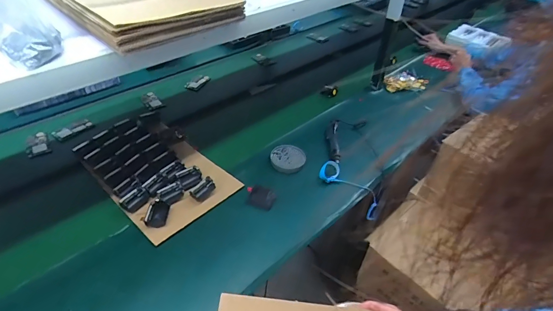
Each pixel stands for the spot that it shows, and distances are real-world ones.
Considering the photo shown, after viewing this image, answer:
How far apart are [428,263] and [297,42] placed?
1.297 meters

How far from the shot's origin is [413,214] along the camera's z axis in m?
1.167

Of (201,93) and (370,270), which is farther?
(201,93)

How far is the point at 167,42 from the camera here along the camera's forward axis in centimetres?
67.6

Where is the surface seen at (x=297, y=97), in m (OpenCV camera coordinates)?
(0.090, -0.257, 1.464)

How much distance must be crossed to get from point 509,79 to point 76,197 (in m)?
1.685

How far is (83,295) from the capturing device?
71.1 centimetres

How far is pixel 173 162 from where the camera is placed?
102.6cm

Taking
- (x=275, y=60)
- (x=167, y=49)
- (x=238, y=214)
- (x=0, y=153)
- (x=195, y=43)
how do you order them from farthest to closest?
(x=275, y=60) → (x=0, y=153) → (x=238, y=214) → (x=195, y=43) → (x=167, y=49)

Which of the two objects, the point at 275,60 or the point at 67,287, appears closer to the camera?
the point at 67,287

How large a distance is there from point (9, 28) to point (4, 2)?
0.049 metres

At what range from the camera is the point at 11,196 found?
3.516 feet

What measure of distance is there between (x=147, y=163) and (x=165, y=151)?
0.282 ft

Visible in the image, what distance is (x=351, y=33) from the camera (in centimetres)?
191.0

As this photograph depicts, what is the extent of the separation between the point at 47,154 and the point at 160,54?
2.257ft

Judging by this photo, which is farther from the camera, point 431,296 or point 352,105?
point 352,105

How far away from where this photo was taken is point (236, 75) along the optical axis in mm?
1663

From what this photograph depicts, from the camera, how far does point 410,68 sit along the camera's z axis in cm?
152.7

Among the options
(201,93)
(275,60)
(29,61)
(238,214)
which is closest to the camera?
(29,61)

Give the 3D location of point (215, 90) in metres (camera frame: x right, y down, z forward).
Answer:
(-0.294, -0.314, 1.598)

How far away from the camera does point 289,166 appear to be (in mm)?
1069

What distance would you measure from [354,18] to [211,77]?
3.307ft

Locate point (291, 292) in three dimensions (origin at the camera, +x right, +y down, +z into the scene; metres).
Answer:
(0.065, 0.583, 1.417)
